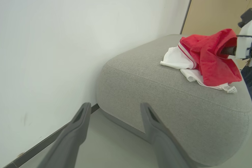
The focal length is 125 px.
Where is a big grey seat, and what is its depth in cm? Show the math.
Position in the image: (159, 96)
Endpoints: (116, 55), (241, 146)
Apparent size = √((241 - 116)² + (146 - 55)²) = 155 px
Actual size ≈ 51.0 cm
Distance = focal length × actual size / apparent size = 125 × 51.0 / 155 = 41.1 cm
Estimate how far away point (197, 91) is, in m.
0.360
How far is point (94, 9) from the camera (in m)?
0.463
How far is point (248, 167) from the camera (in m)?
0.508
